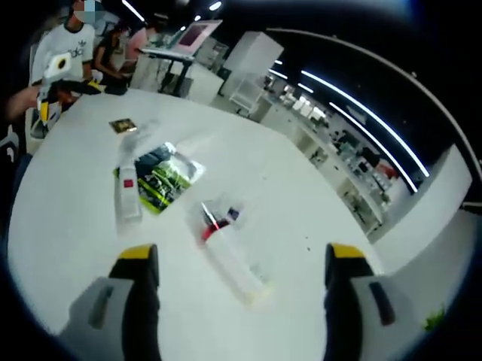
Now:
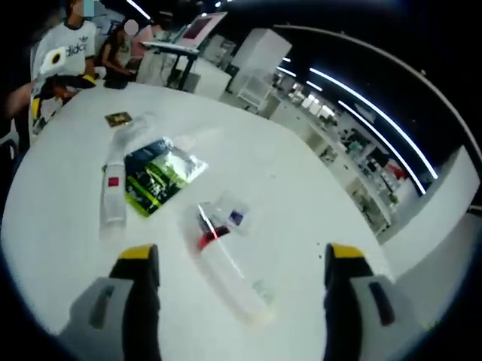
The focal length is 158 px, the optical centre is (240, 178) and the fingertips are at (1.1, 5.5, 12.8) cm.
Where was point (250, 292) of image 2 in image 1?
[248, 276]
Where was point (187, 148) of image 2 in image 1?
[188, 153]
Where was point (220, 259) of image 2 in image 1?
[223, 247]
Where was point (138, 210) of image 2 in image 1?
[149, 209]
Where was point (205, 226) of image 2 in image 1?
[208, 219]
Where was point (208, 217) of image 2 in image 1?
[211, 212]
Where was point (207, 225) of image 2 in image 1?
[210, 219]
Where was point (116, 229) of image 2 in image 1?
[134, 225]
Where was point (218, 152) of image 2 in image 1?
[214, 156]
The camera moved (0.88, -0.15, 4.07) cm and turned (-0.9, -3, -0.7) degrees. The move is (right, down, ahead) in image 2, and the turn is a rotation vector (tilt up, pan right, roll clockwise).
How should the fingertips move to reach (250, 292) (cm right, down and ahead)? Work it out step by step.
Match in image 1: (248, 276)
Lens distortion: too large to triangulate
Depth ≈ 13.9 cm
Right of the camera ≈ 1.1 cm
Down from the camera ≈ 12.6 cm
Offset = (right, down, depth) - fingertips = (1.1, 12.6, 13.9) - (1.1, 5.5, 12.8) = (0.0, 7.1, 1.1) cm
If I closed now, would that point be between the fingertips? no
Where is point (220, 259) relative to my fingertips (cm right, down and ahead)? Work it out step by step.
Match in image 1: (223, 247)
Lens distortion: too large to triangulate
Depth ≈ 16.3 cm
Right of the camera ≈ -2.3 cm
Down from the camera ≈ 9.3 cm
Offset = (right, down, depth) - fingertips = (-2.3, 9.3, 16.3) - (1.1, 5.5, 12.8) = (-3.4, 3.8, 3.5) cm
If I closed now, would that point be between the fingertips? no
